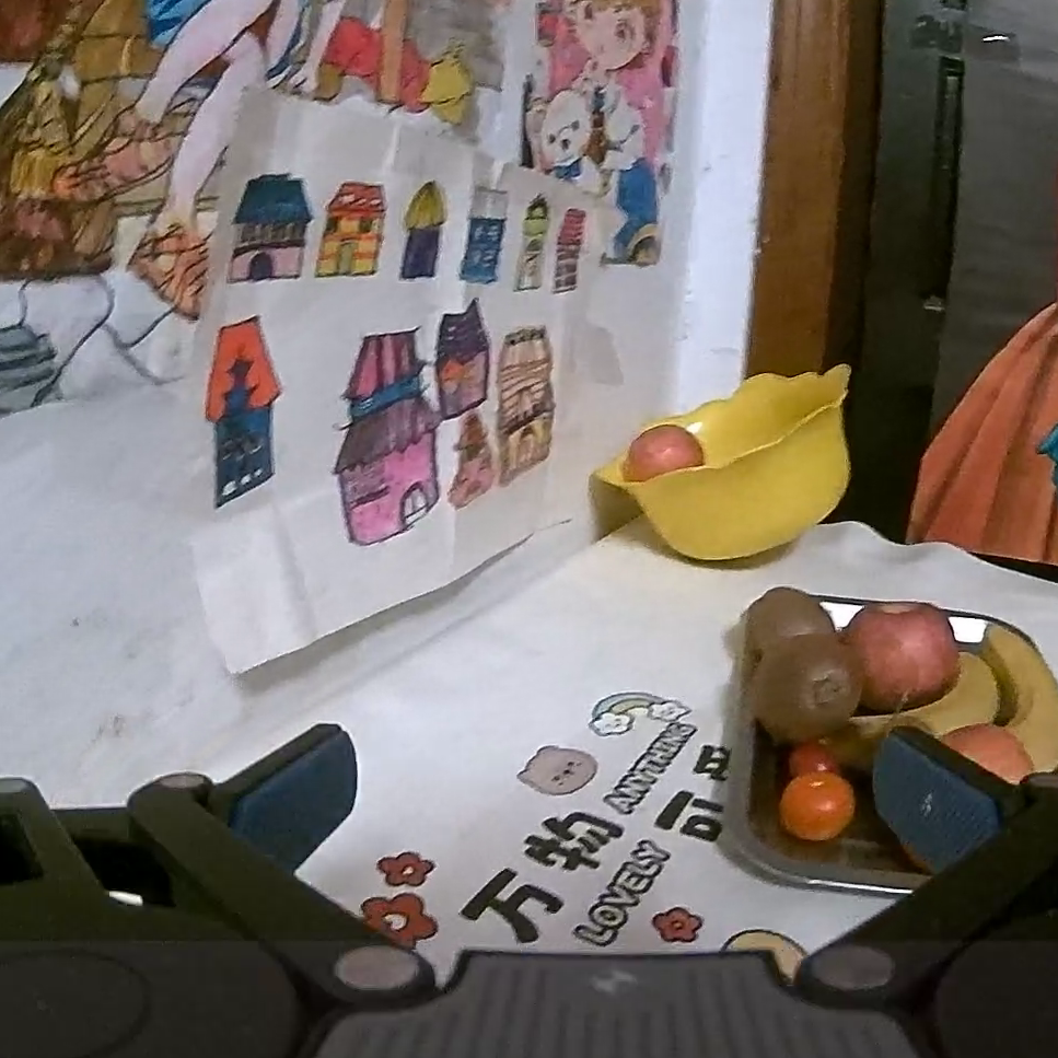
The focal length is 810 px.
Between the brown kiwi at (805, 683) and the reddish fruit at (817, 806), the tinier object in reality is the reddish fruit.
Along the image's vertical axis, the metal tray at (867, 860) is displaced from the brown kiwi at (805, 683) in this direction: down.
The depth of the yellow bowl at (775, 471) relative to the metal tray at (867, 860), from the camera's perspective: farther.
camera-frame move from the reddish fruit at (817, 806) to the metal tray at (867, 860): 2.2 cm right, 2.4 cm down and 0.9 cm back
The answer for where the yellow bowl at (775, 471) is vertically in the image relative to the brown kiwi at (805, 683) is up.
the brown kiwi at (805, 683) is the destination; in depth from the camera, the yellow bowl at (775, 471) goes closer
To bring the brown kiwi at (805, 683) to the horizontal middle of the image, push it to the left.
